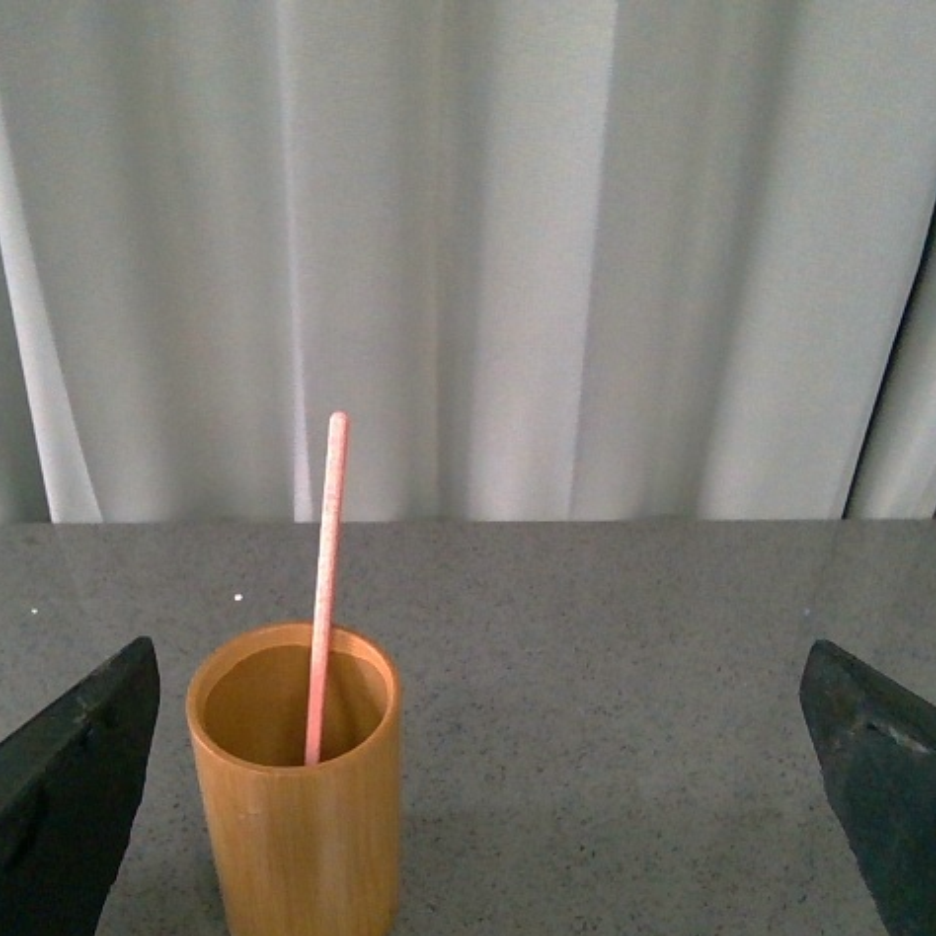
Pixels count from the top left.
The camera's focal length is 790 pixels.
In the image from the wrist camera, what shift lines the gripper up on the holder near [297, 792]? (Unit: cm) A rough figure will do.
4 centimeters left, then 16 centimeters down

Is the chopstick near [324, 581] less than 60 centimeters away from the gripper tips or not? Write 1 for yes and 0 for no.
1

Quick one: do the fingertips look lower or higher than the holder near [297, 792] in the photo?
higher

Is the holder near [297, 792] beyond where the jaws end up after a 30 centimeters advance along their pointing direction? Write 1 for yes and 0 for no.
0

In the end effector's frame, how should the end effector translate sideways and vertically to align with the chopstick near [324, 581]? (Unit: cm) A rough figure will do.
4 centimeters left, then 13 centimeters down

